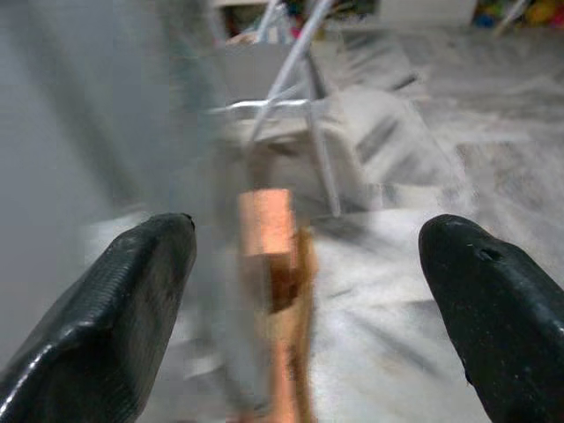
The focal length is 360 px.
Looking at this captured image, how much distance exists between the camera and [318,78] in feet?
2.96

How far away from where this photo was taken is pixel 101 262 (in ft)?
0.23

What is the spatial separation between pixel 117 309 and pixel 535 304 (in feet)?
0.23

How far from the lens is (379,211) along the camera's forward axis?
44.01 inches

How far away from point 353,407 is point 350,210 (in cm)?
56.4

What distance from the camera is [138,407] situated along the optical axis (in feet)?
0.23

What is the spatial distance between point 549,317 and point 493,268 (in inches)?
0.52

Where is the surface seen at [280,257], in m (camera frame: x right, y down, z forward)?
(-0.010, 0.103, 0.794)

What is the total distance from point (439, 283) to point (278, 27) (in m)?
1.12

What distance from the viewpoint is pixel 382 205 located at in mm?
1137

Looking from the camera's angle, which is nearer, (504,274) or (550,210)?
(504,274)

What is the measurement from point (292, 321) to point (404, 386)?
279 mm

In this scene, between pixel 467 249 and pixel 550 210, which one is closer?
pixel 467 249

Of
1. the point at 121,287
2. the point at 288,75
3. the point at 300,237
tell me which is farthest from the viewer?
the point at 300,237

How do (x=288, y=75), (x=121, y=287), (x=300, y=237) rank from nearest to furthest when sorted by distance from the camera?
(x=121, y=287), (x=288, y=75), (x=300, y=237)

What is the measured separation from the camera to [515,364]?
0.209 feet

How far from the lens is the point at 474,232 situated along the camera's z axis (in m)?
0.09

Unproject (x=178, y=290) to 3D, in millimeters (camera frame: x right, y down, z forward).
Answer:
(-26, 20, 89)

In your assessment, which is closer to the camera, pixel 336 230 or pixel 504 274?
pixel 504 274

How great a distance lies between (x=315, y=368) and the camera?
805 millimetres

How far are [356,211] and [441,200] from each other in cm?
27.9

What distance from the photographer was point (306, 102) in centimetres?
81.3

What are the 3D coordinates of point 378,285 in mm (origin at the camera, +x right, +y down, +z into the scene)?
(243, 193, 939)
